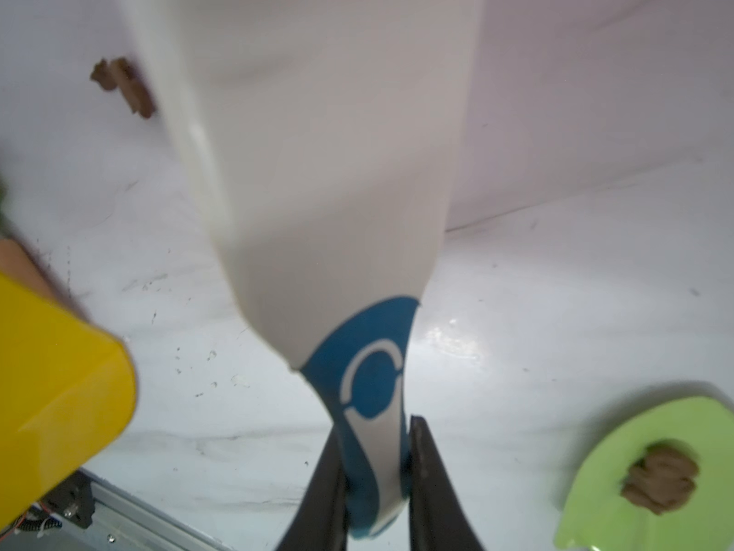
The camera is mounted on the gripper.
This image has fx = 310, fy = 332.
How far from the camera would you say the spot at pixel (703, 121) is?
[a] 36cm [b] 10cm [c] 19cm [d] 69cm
b
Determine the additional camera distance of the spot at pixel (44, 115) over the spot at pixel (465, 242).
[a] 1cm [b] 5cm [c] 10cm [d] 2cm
b
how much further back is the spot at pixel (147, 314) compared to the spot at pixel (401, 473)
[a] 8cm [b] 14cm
b
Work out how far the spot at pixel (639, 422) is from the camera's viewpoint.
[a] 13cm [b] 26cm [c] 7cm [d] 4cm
a
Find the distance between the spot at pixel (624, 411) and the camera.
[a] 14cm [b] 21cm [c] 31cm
a
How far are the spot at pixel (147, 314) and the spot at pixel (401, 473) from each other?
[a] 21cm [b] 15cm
a
